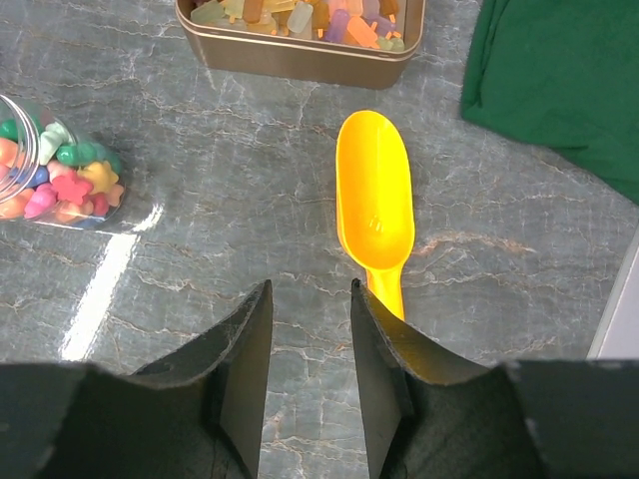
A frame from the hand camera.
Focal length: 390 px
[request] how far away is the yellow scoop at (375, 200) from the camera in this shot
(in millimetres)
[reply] Roughly 309 mm
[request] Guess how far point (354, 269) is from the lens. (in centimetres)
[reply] Roughly 33.8 cm
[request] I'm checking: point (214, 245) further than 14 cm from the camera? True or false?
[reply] True
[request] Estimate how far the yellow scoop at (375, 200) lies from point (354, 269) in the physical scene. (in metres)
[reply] Roughly 0.066 m
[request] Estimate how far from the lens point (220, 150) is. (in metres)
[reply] Roughly 0.331 m
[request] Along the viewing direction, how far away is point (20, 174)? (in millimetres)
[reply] Roughly 248 mm
